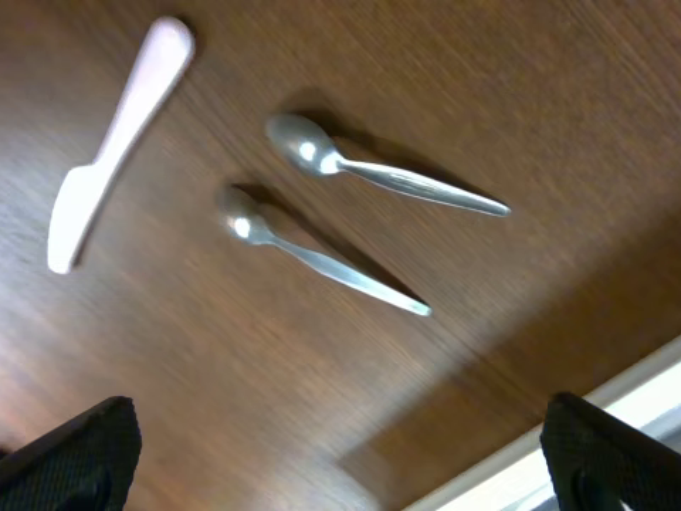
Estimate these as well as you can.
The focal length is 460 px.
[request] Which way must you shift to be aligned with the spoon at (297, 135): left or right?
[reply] left
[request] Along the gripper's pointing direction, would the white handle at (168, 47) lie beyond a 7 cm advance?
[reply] yes
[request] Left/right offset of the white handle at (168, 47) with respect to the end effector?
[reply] left: 9.0 cm
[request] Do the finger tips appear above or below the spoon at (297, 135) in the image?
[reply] below
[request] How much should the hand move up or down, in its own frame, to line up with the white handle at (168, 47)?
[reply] up: 6.5 cm
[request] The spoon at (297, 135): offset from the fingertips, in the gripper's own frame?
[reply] left: 2.4 cm, up: 2.4 cm, forward: 16.8 cm
